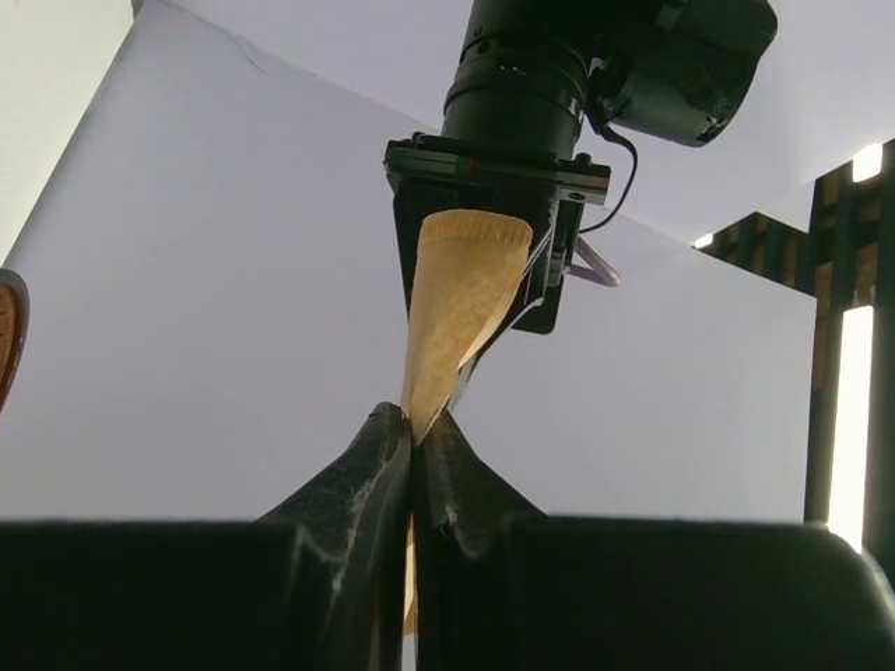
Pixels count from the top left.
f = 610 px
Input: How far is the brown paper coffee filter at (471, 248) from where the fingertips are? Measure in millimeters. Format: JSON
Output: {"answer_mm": 41}
